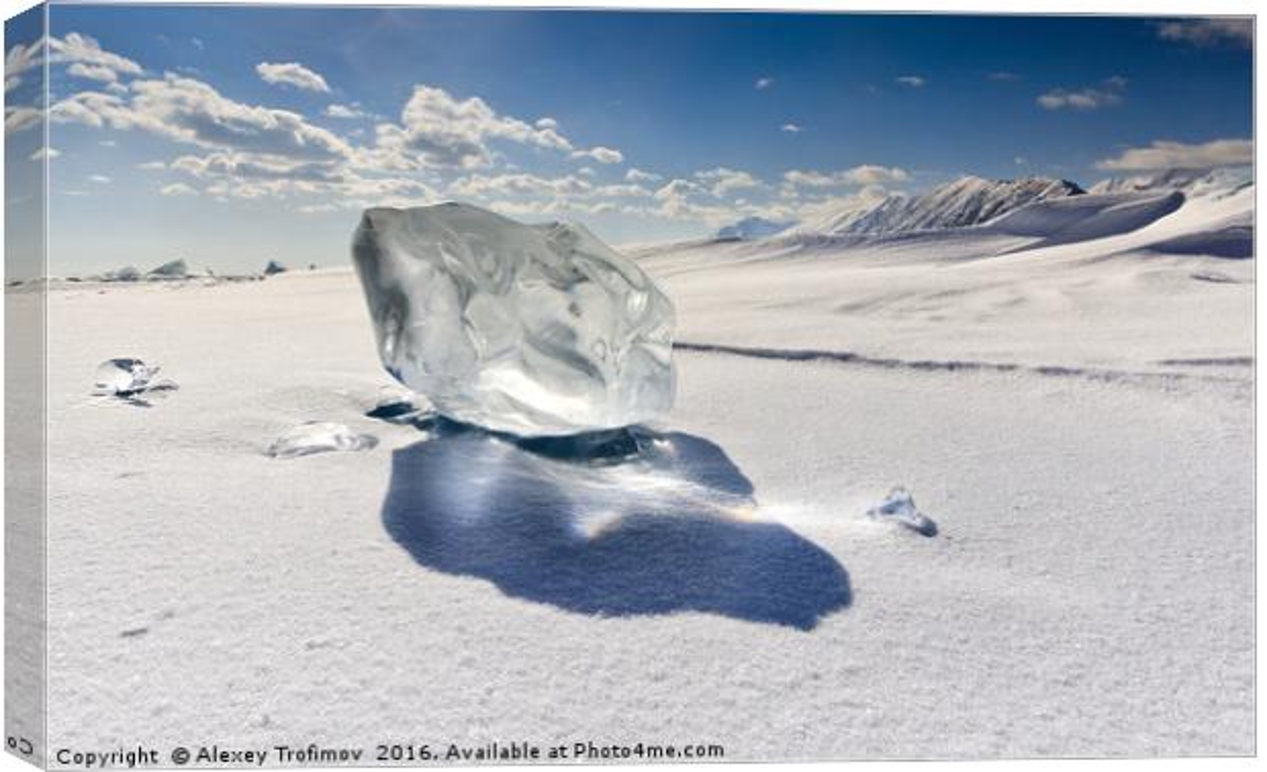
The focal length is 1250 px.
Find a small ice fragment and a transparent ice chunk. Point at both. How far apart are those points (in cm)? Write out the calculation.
Small ice fragment: pixel (319, 440), depth ≈ 177.8 cm
Transparent ice chunk: pixel (515, 319), depth ≈ 174.4 cm
Difference in the image plane ≈ 32.9 cm
Depth difference = 177.8 − 174.4 = 3.4 cm
Total distance = √(difference in the image plane² + depth difference²) = √(32.9² + 3.4²) = 33.1 cm
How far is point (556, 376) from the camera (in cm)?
175.9
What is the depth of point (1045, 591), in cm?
147.1
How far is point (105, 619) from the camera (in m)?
1.321
